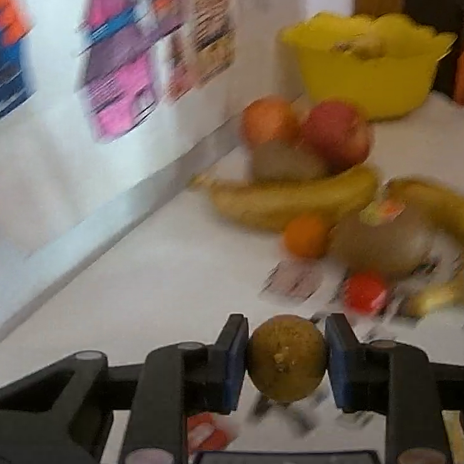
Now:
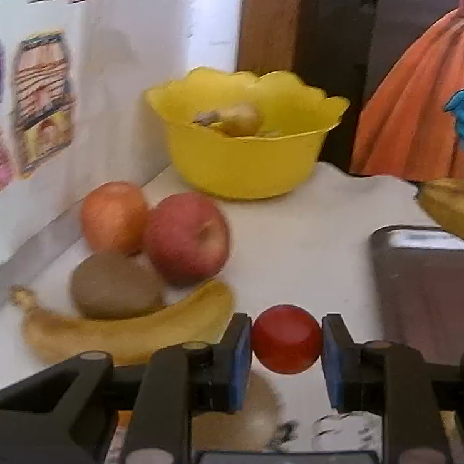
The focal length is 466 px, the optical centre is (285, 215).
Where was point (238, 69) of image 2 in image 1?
[356, 12]
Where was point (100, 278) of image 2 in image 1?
[272, 158]
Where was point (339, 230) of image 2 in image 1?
[454, 140]
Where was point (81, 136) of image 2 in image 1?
[238, 60]
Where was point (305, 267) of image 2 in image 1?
[430, 164]
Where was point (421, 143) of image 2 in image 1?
out of view
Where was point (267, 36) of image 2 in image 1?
out of view
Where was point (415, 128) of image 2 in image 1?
out of view
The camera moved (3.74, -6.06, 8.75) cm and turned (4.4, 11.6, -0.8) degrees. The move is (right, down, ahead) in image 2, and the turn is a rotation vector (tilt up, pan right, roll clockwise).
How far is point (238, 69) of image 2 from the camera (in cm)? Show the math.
Match in image 1: (356, 12)
Lens distortion: too large to triangulate
Depth by eye ≈ 61.0 cm
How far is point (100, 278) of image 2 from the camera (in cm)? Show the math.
Match in image 1: (272, 158)
Lens distortion: too large to triangulate
Depth by eye ≈ 28.5 cm
